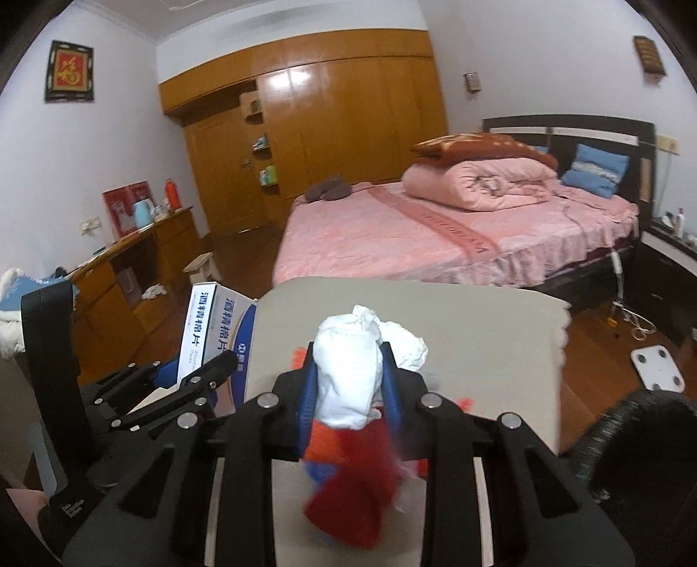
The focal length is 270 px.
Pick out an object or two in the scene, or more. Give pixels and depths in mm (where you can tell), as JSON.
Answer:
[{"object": "table", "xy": [458, 340], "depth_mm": 357}, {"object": "white scale", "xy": [658, 367]}, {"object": "crumpled white tissue wad", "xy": [349, 371], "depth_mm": 104}]

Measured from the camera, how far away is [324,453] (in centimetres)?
18.7

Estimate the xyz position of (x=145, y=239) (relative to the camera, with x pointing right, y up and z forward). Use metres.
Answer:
(-1.552, 0.355, 1.576)

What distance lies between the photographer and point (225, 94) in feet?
8.404

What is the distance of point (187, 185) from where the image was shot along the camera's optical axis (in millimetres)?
3064

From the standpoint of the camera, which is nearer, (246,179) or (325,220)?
(325,220)

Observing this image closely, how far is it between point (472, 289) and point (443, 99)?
3.490 metres

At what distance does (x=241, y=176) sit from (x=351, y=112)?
173.2cm

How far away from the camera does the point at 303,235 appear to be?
1134 millimetres

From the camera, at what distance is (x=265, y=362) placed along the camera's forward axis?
39.2 centimetres

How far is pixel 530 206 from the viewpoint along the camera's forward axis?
101.5cm

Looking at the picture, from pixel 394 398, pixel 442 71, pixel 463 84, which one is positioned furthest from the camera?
pixel 442 71

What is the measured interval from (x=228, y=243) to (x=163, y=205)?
1263 millimetres

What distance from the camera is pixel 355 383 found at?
102mm

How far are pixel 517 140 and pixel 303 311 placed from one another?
241.1cm

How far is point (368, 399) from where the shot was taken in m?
0.097

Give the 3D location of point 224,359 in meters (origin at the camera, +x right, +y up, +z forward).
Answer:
(-0.092, -0.053, 0.175)

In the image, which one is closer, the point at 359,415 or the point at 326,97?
the point at 359,415
